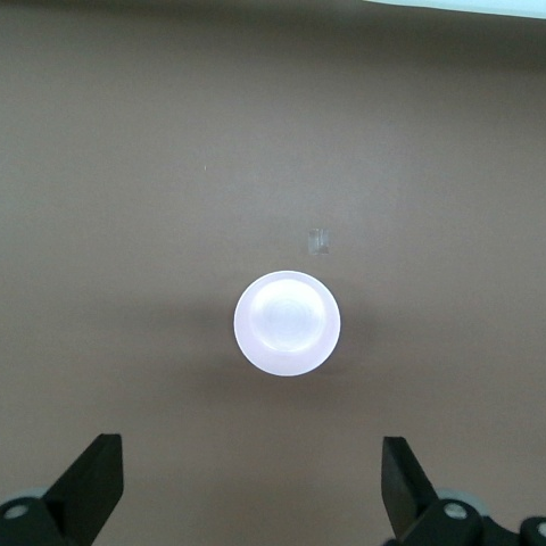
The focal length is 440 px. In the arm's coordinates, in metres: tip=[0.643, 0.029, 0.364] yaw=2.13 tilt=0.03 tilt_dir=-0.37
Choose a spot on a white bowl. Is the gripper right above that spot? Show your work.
White bowl: pixel (287, 312)
Going straight down, the gripper lands at: (280, 297)
Offset right in the image: about 0.008 m
Offset up in the image: about -0.018 m
Image right, in the arm's axes = (cos(yaw), sin(yaw)) = (cos(2.13), sin(2.13)) = (-0.531, 0.848)
Image up, in the arm's axes = (-sin(yaw), cos(yaw)) = (-0.848, -0.531)
Move = offset right * image right + offset up * image up = 0.008 * (-0.531, 0.848) + (-0.018) * (-0.848, -0.531) = (0.011, 0.016) m
Goal = tip + move = (0.643, 0.029) + (0.011, 0.016) = (0.654, 0.045) m
Length of the move = sqrt(0.011^2 + 0.016^2) = 0.019 m
Lined up (within 0.02 m)? 0.019 < 0.02, so yes
